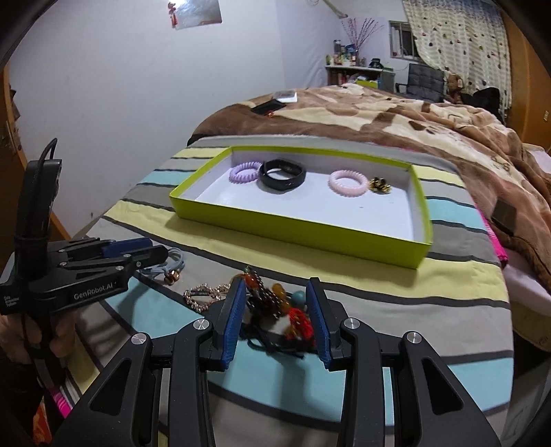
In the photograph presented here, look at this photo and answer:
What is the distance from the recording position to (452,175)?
0.838ft

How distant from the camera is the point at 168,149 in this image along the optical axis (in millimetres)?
1356

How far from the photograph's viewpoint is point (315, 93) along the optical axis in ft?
3.169

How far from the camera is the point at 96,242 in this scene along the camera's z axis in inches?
6.39

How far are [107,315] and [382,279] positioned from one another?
26.2 centimetres

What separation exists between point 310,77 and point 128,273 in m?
2.511

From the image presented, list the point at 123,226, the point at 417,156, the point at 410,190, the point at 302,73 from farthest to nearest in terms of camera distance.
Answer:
the point at 302,73, the point at 417,156, the point at 123,226, the point at 410,190

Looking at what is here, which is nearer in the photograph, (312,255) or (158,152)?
(312,255)

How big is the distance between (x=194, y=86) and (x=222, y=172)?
1.426m

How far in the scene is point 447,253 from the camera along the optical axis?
0.157m

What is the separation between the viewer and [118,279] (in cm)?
11.6

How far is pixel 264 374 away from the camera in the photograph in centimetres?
11.7

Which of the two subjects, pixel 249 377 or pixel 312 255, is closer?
pixel 249 377

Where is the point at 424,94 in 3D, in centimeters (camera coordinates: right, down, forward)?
(157.3, -143.3, 144.9)

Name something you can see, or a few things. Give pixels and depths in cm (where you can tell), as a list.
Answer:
- red tassel (300, 325): 12.5 cm
- yellow-green box (293, 237): 19.0 cm
- light blue cord bracelet (172, 264)
- black fitness band (283, 176)
- purple coil tie (243, 174)
- pink coil tie (349, 183)

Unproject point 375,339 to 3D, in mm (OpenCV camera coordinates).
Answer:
(38, 40, 65)

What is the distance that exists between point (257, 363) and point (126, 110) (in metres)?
1.577

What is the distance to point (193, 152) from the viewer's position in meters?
0.422
